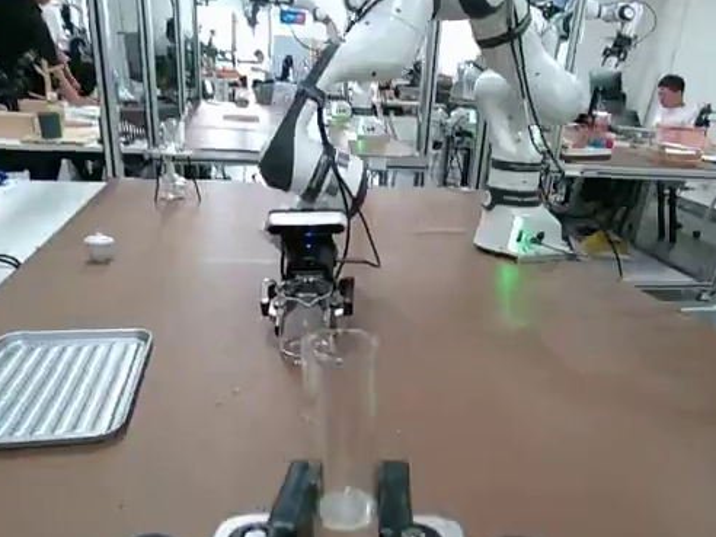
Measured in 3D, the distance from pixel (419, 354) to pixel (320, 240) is 0.226 m.
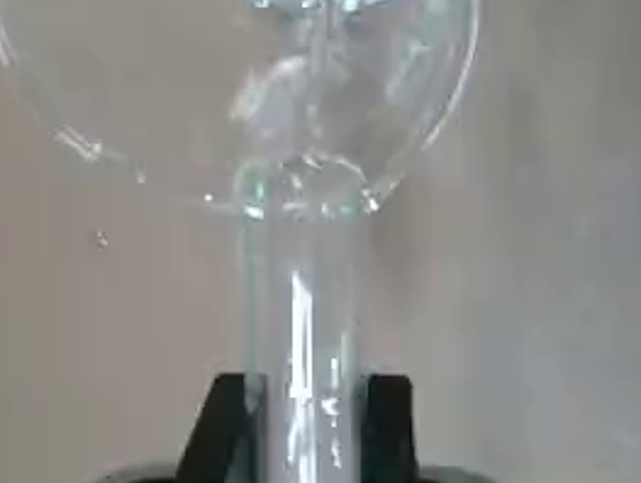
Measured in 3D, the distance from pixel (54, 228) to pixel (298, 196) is 0.152 m.
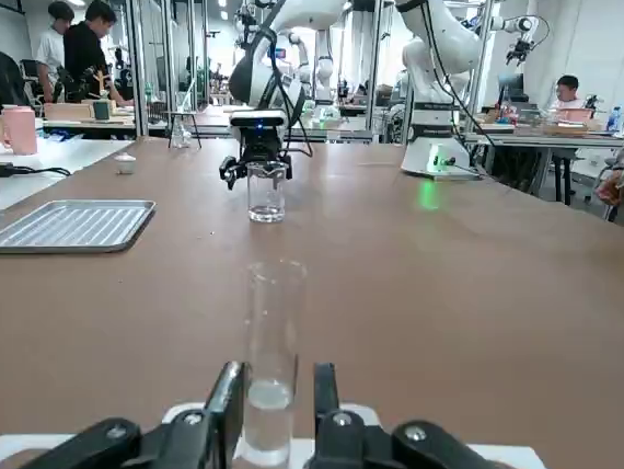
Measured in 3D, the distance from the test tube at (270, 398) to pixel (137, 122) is 2.078 m.
